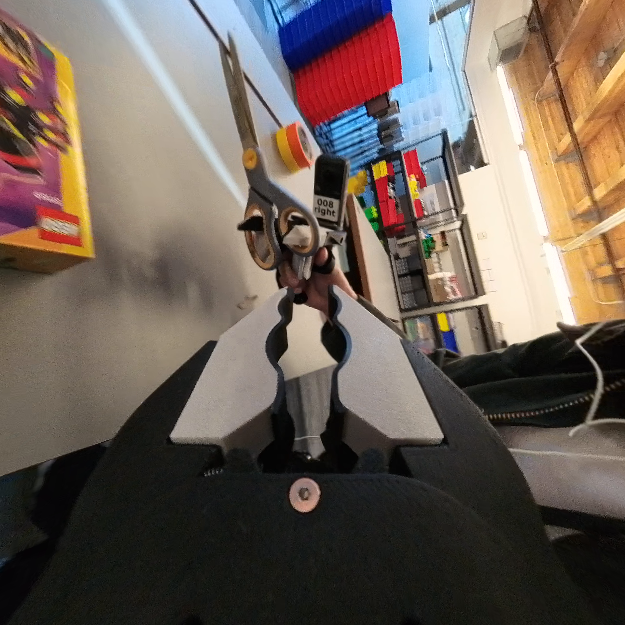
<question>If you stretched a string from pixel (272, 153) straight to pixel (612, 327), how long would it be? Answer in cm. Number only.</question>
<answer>61.7</answer>
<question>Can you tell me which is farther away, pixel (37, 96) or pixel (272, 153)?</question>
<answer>pixel (272, 153)</answer>
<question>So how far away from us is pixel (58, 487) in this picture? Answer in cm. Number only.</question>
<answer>17.5</answer>
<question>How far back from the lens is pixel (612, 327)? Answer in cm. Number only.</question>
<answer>27.4</answer>
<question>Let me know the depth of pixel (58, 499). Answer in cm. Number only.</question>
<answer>17.7</answer>
